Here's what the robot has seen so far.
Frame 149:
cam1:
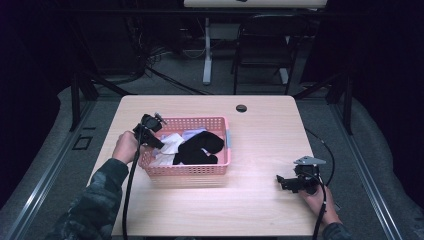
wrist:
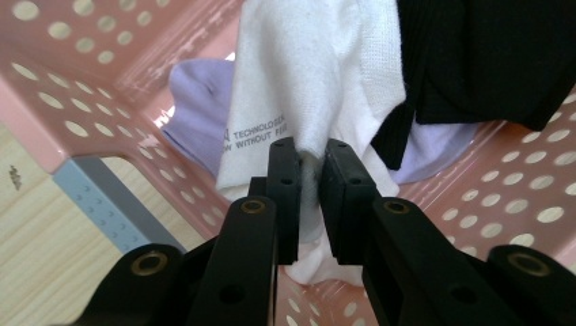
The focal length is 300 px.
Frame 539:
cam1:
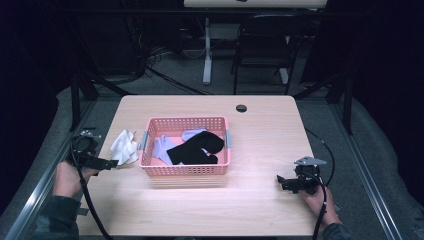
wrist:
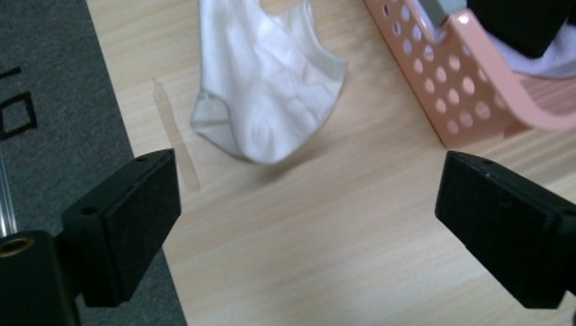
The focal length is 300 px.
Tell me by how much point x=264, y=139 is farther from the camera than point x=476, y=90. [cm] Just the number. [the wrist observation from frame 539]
3.7
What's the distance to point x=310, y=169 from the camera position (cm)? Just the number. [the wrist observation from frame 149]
10.0
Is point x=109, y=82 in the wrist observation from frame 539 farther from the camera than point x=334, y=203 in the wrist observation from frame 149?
yep
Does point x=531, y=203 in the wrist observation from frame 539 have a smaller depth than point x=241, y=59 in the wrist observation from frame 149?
yep
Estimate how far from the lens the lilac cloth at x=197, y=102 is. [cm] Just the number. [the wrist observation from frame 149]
16.9
